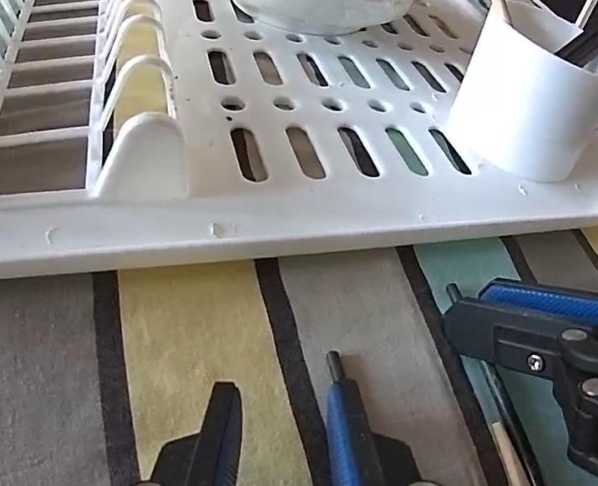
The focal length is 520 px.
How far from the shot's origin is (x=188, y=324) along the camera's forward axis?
0.146m

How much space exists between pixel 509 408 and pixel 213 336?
0.313ft

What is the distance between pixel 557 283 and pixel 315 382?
0.116 meters

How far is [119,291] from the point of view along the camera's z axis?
0.147 meters

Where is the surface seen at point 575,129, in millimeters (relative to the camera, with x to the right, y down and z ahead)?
(118, -49, 192)

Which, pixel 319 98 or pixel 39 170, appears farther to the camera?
pixel 319 98

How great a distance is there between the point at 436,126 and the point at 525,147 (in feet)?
0.146

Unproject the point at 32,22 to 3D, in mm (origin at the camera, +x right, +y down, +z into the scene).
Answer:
(-137, -116, 224)

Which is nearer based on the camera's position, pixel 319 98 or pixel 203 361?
pixel 203 361

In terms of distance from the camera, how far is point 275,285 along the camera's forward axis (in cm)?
16.2

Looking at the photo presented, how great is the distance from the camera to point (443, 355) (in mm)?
158

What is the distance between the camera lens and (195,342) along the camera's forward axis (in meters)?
0.143

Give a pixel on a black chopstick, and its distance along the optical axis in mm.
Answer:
[336, 365], 147 mm

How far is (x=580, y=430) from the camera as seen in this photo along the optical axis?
0.095 m

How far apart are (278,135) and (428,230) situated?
0.070m

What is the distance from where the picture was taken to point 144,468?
116 mm

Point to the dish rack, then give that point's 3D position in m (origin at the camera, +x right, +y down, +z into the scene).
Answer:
[206, 241], at (-0.027, 0.000, 0.150)

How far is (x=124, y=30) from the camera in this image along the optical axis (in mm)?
182

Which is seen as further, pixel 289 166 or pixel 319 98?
pixel 319 98
